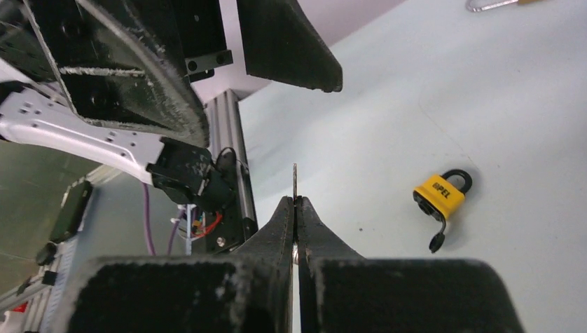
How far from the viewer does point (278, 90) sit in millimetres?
638

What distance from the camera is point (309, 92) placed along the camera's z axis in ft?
1.919

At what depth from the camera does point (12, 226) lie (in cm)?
173.8

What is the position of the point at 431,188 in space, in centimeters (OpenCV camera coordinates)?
(16.0, 2.5, 34.7)

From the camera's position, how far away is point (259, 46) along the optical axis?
0.173 m

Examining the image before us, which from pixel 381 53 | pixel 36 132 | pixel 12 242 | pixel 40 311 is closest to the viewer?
pixel 36 132

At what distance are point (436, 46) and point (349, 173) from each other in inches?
10.29

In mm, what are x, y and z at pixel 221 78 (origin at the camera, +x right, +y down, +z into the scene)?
(-169, -208, 711)

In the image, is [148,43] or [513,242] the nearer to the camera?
[148,43]

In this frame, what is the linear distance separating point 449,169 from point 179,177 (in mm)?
361

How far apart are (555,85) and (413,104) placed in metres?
0.168

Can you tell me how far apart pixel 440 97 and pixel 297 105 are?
0.254m

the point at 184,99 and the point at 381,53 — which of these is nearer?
the point at 184,99

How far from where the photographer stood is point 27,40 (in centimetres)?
21.2

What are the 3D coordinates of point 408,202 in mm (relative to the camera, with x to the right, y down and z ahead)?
(146, 46, 381)

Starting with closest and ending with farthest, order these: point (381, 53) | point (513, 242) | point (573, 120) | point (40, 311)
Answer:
point (513, 242) → point (573, 120) → point (381, 53) → point (40, 311)

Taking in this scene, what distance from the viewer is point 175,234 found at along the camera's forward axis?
21.76 inches

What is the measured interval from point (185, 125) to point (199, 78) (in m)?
0.095

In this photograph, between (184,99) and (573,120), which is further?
(573,120)

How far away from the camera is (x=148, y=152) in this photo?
1.371ft

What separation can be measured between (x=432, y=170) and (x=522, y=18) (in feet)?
0.919

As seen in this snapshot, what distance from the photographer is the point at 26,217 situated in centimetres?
180.5

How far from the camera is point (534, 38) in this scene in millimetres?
413
